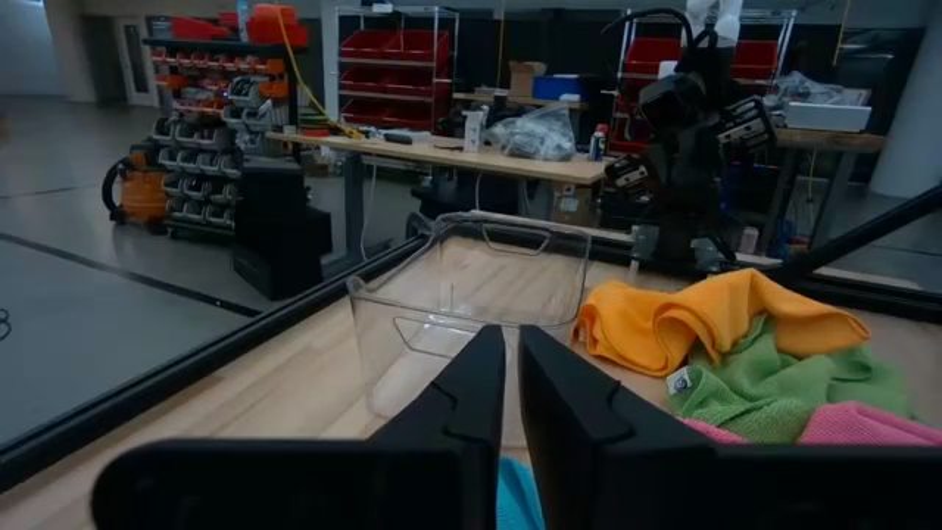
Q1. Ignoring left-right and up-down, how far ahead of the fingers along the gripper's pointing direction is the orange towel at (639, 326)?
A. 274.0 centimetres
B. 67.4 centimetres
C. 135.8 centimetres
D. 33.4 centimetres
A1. D

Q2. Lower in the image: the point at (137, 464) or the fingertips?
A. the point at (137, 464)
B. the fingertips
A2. A

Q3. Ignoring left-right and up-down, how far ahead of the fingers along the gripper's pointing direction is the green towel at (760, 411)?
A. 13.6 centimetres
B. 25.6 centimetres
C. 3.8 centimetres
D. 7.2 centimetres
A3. A

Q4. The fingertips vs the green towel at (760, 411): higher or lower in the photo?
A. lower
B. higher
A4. B

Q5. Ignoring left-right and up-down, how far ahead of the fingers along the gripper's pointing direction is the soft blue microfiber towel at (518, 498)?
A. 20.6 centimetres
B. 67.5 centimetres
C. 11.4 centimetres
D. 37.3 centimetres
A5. C

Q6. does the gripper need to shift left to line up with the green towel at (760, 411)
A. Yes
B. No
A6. B

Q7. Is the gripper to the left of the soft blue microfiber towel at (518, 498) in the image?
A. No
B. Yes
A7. B

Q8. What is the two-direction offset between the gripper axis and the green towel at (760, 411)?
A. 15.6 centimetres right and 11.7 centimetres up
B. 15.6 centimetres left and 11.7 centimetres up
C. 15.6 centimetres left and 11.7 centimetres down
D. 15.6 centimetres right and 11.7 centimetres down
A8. D

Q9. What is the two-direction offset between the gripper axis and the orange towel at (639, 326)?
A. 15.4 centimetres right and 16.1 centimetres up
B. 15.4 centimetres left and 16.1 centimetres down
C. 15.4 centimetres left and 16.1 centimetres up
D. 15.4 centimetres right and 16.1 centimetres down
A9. D

